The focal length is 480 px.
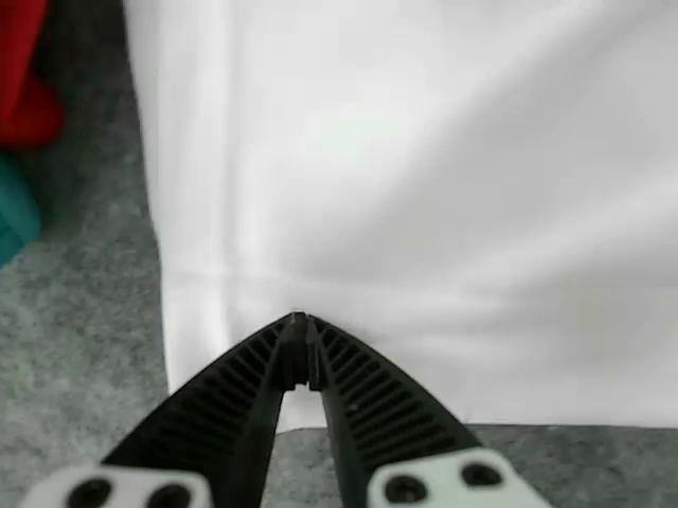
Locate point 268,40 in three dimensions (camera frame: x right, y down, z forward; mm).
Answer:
(-19, -60, 132)

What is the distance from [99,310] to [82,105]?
0.203 ft

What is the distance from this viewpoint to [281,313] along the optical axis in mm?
150

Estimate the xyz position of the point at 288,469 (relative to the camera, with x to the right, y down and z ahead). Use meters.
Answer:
(-0.017, 0.073, 0.165)

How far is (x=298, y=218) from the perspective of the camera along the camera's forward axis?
0.141m

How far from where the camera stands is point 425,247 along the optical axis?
141 millimetres

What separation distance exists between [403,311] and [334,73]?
0.072m

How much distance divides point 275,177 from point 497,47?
0.070 m

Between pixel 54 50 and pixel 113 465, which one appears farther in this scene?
pixel 54 50

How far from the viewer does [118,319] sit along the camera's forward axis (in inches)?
5.98

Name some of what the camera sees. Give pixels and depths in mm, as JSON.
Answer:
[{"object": "white shirt", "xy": [424, 189], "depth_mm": 136}, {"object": "red shirt", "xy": [21, 62], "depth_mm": 111}]

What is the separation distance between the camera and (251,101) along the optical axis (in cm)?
13.7

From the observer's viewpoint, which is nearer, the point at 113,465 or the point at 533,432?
the point at 113,465

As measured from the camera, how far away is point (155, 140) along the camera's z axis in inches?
5.51

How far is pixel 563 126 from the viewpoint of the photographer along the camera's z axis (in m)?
0.130

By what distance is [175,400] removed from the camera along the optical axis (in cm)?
9.7
